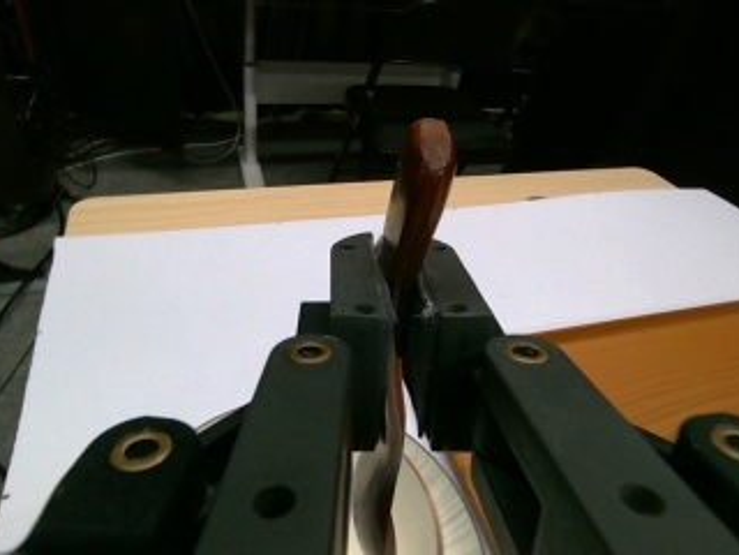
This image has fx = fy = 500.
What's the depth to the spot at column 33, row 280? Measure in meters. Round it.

1.31 meters or so.

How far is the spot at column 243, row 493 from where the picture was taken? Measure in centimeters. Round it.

Somewhere near 5 centimeters.

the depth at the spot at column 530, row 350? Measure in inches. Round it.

Its depth is about 3 inches.

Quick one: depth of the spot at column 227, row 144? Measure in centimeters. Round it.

Approximately 204 centimeters.

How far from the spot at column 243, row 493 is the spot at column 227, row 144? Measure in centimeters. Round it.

Roughly 214 centimeters.

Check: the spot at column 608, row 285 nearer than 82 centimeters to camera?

Yes

